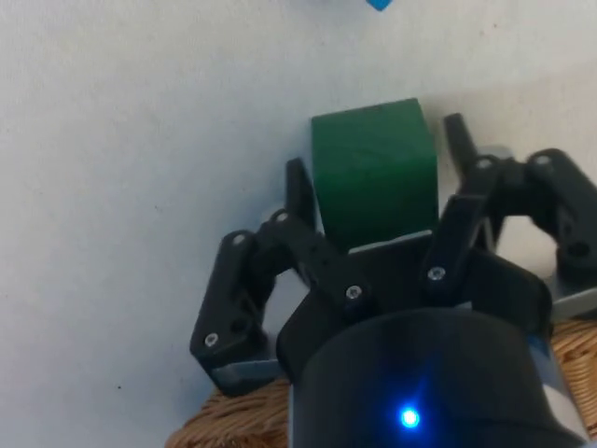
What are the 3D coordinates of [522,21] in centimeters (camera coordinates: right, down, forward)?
(9.2, -8.8, 23.7)

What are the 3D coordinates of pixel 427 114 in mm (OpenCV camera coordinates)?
(59, -56, 263)

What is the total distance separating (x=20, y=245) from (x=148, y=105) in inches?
4.55

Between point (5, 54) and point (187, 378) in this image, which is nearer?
point (5, 54)

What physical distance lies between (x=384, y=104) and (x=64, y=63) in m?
0.14

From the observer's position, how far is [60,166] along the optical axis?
0.28 m

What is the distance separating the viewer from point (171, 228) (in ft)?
0.99

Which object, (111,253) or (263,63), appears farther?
(111,253)

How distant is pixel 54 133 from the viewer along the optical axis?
0.877 feet

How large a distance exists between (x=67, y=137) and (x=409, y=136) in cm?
15.8

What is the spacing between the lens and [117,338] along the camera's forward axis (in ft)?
1.17

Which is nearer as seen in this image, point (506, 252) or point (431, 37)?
point (431, 37)

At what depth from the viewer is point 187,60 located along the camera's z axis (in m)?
0.25

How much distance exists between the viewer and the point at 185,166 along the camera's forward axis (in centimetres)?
27.9

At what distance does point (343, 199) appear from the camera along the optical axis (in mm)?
233

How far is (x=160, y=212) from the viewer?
0.30 metres

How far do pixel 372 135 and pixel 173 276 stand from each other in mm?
146

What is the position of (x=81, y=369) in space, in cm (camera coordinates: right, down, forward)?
(-14.3, 8.8, 37.3)

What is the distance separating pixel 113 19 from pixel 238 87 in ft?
0.19

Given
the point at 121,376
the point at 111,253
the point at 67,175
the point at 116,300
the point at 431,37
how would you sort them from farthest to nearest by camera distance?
1. the point at 121,376
2. the point at 116,300
3. the point at 111,253
4. the point at 67,175
5. the point at 431,37

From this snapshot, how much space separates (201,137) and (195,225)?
0.05 m

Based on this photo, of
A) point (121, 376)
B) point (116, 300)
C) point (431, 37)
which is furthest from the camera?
point (121, 376)

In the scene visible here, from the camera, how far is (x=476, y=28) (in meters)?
0.24
